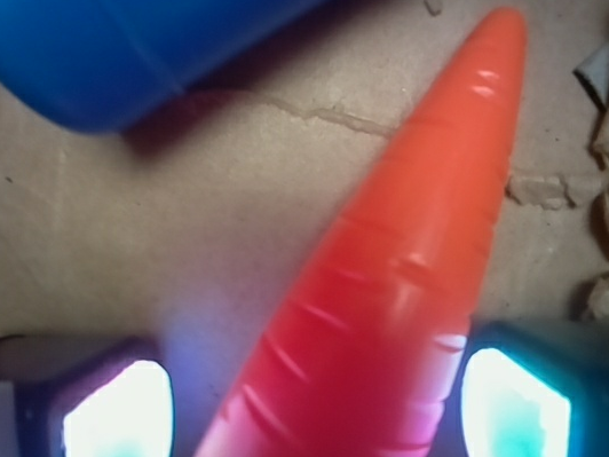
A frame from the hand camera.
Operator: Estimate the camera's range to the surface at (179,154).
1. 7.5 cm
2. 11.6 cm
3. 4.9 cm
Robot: 1.
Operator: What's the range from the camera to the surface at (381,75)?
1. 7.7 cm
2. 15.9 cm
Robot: 1.
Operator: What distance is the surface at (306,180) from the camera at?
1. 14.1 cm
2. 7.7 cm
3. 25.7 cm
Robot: 2.
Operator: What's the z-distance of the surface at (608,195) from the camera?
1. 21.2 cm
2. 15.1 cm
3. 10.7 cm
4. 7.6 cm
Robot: 4.
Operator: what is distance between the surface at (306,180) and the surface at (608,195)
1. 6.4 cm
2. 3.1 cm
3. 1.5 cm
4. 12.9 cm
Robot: 1.
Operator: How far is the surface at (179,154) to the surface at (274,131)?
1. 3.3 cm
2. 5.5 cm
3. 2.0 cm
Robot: 3.
